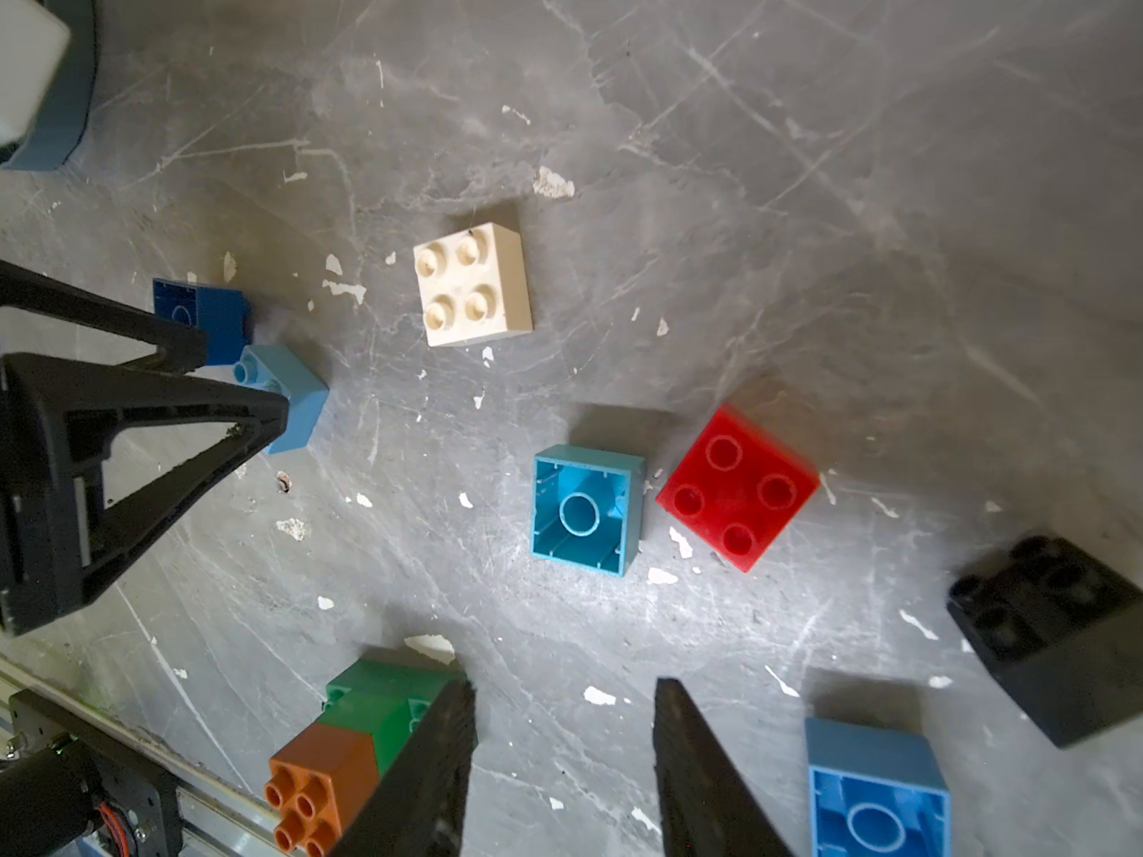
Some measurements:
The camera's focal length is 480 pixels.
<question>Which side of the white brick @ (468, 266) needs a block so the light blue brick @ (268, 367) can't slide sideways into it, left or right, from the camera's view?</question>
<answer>left</answer>
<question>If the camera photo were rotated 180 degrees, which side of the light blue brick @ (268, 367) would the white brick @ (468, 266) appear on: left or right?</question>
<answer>left</answer>
